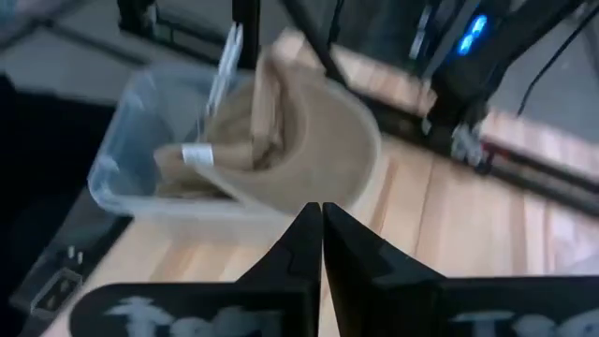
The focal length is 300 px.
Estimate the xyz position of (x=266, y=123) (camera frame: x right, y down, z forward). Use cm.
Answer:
(-3.5, -5.1, 33.7)

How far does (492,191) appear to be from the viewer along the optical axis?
515mm

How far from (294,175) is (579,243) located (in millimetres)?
499

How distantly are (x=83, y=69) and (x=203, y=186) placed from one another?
1697 millimetres

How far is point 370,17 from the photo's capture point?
6.310 ft

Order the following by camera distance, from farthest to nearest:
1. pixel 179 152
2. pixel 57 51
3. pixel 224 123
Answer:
pixel 57 51, pixel 224 123, pixel 179 152

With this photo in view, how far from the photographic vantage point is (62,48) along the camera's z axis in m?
1.625

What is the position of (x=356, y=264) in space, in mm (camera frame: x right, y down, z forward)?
(13, 21, 66)

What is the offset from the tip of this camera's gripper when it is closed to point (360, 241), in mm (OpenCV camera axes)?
(5, -1, -35)

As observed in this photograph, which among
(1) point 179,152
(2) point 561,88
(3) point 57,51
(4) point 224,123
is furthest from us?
(2) point 561,88

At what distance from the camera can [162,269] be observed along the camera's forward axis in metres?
0.379

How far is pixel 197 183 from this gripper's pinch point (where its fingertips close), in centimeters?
22.4

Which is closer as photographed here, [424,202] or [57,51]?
[424,202]

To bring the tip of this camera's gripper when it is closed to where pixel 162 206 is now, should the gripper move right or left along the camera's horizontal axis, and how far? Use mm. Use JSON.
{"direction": "left", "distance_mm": 133}

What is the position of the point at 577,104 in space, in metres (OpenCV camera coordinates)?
(1.667, -0.385, 1.793)

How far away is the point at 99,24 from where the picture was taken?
6.525 ft

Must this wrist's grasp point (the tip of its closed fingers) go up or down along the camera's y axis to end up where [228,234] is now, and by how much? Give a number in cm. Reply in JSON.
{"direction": "down", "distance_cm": 6.7}

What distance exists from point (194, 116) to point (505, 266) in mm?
491

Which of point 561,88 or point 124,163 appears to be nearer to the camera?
point 124,163

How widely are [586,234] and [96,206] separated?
75.2cm

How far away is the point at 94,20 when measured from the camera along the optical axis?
6.599 feet

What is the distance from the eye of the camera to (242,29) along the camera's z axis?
17.77 inches

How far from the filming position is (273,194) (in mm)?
289

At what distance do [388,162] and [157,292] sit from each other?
1.694ft

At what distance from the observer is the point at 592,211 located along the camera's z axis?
50.8 cm

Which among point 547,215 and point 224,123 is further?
point 547,215

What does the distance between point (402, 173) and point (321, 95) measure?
25.7 centimetres
